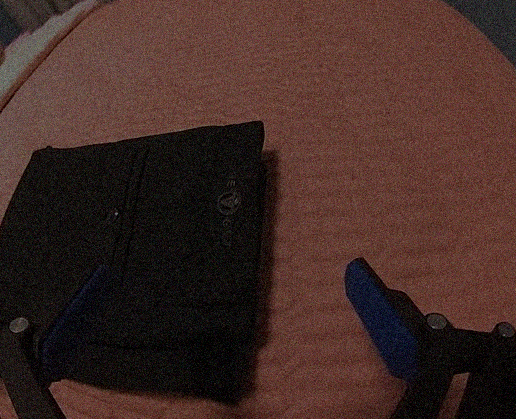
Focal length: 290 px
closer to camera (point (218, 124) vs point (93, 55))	point (218, 124)
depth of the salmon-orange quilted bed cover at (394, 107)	0.282 metres
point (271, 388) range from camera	0.180 metres
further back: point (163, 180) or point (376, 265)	point (163, 180)
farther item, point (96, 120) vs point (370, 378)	point (96, 120)
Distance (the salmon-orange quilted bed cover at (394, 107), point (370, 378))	0.270 metres
